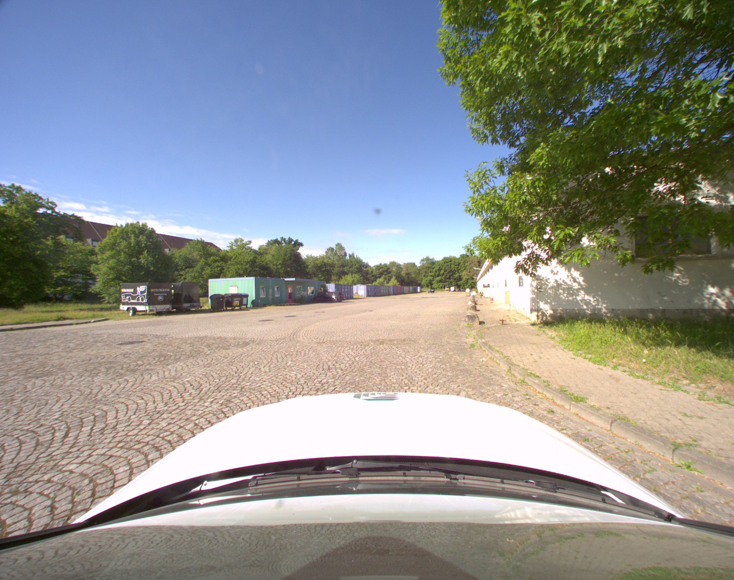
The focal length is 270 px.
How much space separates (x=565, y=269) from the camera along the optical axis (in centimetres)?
928

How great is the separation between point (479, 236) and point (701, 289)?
6710mm

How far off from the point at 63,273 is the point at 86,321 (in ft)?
131

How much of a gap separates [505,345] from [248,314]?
1851 cm

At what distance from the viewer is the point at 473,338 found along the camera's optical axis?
321 inches

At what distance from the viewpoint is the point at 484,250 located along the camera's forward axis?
6.38 metres

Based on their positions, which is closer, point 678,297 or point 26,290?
point 678,297

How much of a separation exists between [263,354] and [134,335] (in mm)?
7678

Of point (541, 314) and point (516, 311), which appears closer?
point (541, 314)

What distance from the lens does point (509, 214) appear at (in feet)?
20.0

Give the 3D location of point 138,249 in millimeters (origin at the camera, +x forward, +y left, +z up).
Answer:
(40556, 34492, 5663)

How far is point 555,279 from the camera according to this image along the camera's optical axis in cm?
936

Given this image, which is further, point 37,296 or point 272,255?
point 272,255

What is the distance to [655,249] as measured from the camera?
200 inches

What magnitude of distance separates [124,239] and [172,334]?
44.3 m

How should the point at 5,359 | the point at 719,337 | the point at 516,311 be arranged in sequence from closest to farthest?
the point at 719,337 < the point at 5,359 < the point at 516,311

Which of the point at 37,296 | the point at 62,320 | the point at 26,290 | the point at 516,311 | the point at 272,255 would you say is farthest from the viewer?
the point at 272,255

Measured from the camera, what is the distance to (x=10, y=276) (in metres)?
24.9

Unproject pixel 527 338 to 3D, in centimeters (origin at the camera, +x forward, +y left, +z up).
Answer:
(706, -400, -128)

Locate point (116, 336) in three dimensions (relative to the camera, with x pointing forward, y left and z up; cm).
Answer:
(1046, 975, -182)

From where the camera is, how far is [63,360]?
6783 millimetres

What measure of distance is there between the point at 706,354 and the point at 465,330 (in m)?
5.73

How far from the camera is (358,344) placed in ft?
24.9
